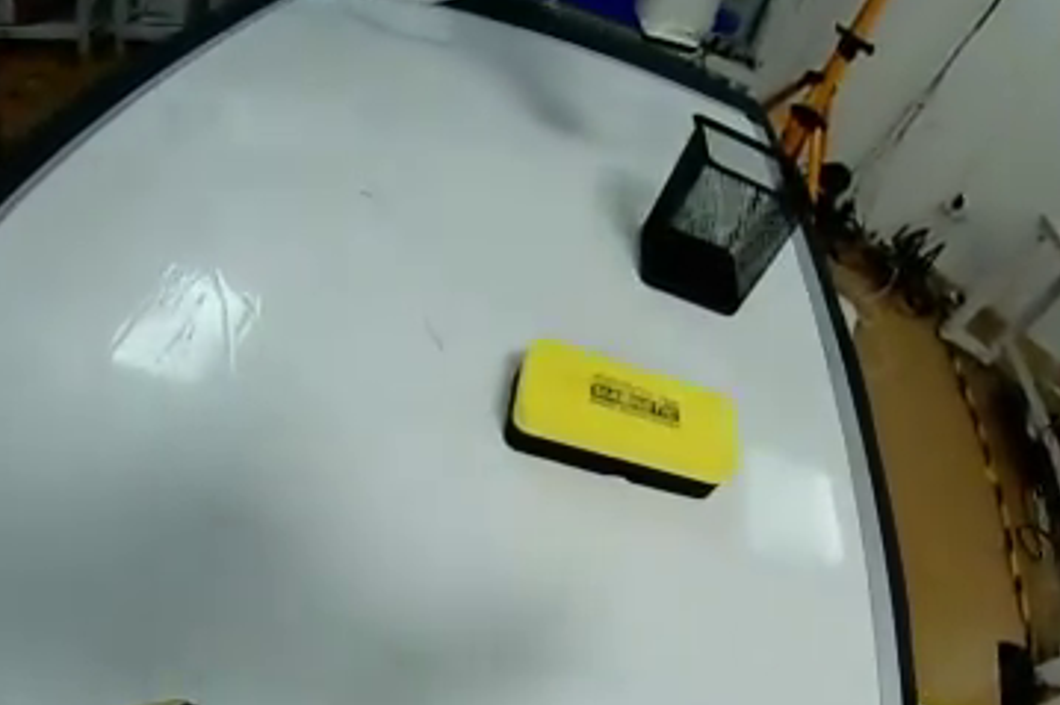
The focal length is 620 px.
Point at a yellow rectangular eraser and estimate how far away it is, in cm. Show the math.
Position in the image: (592, 411)
Endpoints: (611, 474), (641, 369)
Span in pixels = √((641 - 611)² + (474 - 369)²) = 109 px
True span ≈ 5.4 cm
Depth = focal length · true span / span in pixels = 620 · 5.4 / 109 = 30.7 cm
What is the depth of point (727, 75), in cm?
170.4
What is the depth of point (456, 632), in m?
0.230
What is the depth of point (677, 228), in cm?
36.1
